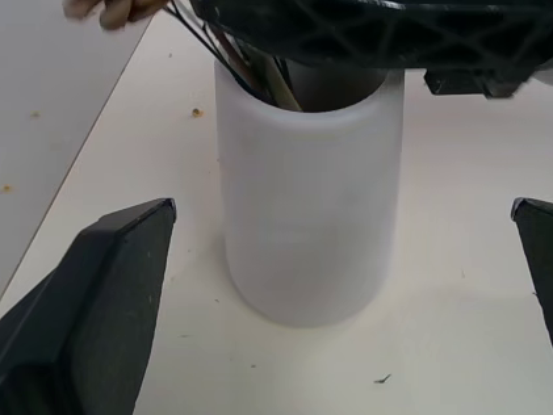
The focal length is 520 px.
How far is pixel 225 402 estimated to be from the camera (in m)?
0.23

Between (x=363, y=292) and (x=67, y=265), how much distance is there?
7.25 inches

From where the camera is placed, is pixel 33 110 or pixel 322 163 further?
pixel 33 110

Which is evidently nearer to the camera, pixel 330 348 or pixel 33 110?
pixel 330 348

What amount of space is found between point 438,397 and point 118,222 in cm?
19.3

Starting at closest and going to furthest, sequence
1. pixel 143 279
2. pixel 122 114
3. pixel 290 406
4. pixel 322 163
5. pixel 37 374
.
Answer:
1. pixel 37 374
2. pixel 143 279
3. pixel 322 163
4. pixel 290 406
5. pixel 122 114

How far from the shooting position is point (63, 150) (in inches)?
12.53

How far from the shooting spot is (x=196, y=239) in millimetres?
278

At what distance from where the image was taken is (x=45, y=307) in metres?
0.07

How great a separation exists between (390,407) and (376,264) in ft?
0.21

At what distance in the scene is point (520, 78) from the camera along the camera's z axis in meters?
0.12

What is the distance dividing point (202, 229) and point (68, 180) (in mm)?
89

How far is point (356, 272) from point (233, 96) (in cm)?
10.3

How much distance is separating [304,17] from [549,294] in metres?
0.07

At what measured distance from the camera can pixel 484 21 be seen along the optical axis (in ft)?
0.33

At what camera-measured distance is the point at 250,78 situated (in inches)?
5.94

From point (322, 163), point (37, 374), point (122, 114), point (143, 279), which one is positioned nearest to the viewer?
point (37, 374)

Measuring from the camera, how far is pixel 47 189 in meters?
0.30

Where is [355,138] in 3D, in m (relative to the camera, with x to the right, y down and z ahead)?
(0.024, -0.021, 0.156)

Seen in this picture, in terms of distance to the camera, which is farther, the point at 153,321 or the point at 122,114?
the point at 122,114

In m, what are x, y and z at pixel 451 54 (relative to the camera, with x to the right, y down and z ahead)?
(0.037, -0.032, 0.106)

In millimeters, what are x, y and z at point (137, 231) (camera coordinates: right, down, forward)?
(-22, 4, 84)

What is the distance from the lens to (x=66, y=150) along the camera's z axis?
31.8 cm
